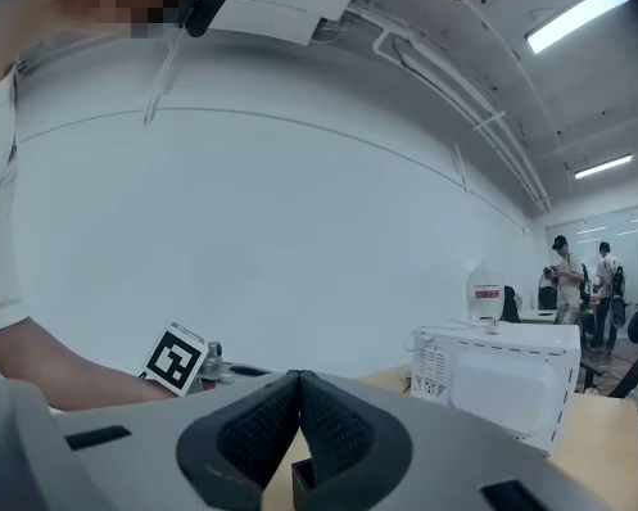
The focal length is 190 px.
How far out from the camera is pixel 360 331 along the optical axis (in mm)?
972

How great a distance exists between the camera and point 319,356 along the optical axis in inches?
33.79

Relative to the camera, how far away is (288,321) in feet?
2.724

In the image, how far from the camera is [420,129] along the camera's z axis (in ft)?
5.444

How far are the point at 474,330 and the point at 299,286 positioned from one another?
687mm

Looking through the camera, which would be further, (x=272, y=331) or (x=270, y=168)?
(x=270, y=168)

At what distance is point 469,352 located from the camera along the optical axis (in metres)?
0.394

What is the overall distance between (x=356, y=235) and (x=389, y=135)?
983 millimetres

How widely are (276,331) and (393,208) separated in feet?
3.360

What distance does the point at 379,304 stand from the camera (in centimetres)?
105.2

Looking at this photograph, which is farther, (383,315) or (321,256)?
(383,315)

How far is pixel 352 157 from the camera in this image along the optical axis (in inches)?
46.19

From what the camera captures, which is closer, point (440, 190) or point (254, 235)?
point (254, 235)

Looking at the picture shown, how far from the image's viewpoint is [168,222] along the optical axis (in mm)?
696

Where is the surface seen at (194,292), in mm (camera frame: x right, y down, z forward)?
(-513, 145, 694)

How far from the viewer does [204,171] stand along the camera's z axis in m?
0.798

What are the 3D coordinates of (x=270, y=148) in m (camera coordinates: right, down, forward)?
(-0.249, -0.577, 0.955)

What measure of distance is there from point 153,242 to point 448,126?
312.0 cm

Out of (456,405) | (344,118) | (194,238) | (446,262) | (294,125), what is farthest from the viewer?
(446,262)

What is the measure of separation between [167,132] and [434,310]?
6.398ft

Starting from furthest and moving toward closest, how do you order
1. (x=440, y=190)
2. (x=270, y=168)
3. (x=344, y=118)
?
(x=440, y=190) → (x=344, y=118) → (x=270, y=168)

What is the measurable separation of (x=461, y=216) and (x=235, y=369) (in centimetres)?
208.8

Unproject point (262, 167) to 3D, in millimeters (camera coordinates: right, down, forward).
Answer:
(-277, -449, 917)
